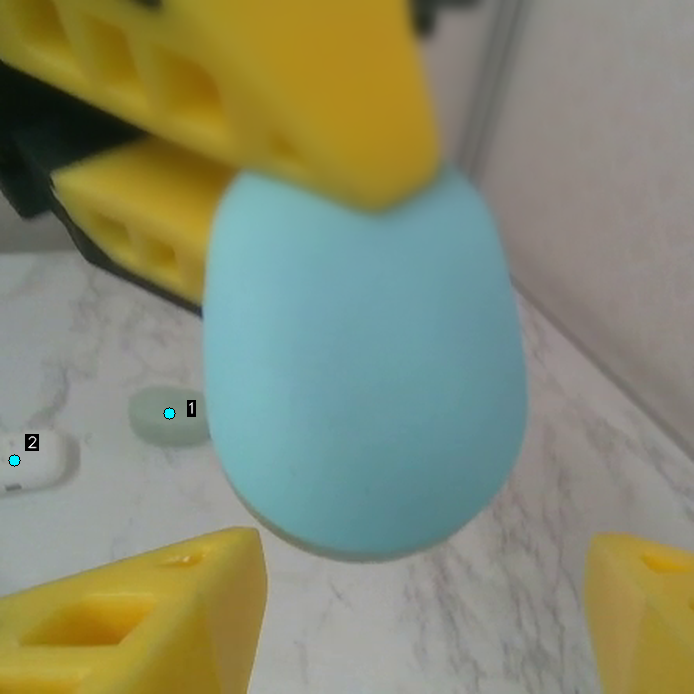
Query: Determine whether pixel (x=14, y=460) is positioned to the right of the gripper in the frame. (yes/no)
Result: no
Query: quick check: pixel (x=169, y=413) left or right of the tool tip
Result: left
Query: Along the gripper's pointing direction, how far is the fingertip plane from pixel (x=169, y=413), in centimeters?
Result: 30.8 centimeters
